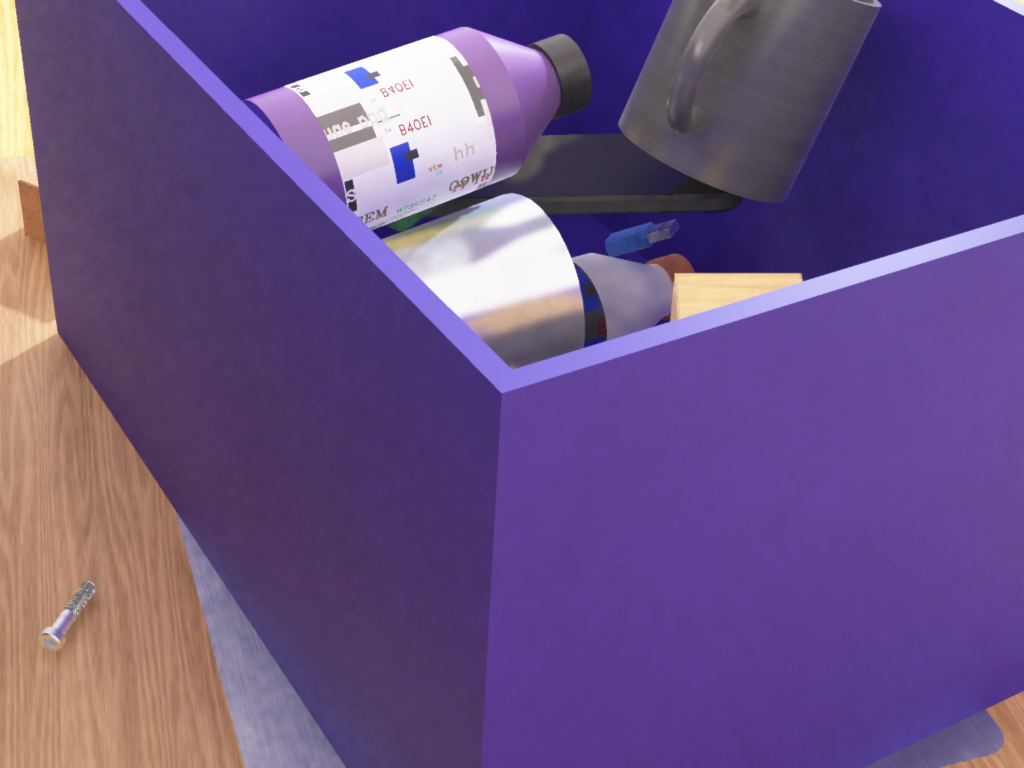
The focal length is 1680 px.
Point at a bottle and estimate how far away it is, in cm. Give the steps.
Position in the image: (427, 118)
Edges: (402, 46), (454, 197)
Size in the image = √((454 − 402)² + (197 − 46)²) = 160 px
Actual size ≈ 5.7 cm
Distance from the camera = focal length × actual size ÷ size in the image = 1680 × 5.7 ÷ 160 = 59.9 cm
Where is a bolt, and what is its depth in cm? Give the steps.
Position in the image: (66, 618)
Edges: (45, 648), (93, 583)
Size in the image = √((93 − 45)² + (648 − 583)²) = 81 px
Actual size ≈ 3.2 cm
Distance from the camera = focal length × actual size ÷ size in the image = 1680 × 3.2 ÷ 81 = 66.4 cm
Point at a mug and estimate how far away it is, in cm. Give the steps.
Position in the image: (744, 88)
Edges: (661, 28), (828, 110)
Size in the image = √((828 − 661)² + (110 − 28)²) = 186 px
Actual size ≈ 7.1 cm
Distance from the camera = focal length × actual size ÷ size in the image = 1680 × 7.1 ÷ 186 = 64.1 cm
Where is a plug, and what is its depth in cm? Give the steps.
Position in the image: (639, 237)
Edges: (605, 247), (679, 226)
Size in the image = √((679 − 605)² + (247 − 226)²) = 77 px
Actual size ≈ 3.6 cm
Distance from the camera = focal length × actual size ÷ size in the image = 1680 × 3.6 ÷ 77 = 78.5 cm
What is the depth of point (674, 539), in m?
0.473
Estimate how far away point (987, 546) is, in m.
0.568
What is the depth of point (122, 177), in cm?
63.9
